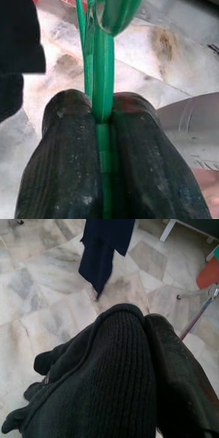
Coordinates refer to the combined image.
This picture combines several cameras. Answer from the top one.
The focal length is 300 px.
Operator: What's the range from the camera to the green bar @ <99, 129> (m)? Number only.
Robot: 0.081
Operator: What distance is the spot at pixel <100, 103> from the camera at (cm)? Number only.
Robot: 8.0
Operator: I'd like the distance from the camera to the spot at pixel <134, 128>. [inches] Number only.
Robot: 2.8
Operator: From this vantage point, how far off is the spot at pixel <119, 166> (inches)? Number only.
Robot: 2.7
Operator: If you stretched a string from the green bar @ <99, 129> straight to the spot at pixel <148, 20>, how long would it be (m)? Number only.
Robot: 1.252
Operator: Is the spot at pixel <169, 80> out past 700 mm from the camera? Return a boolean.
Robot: True
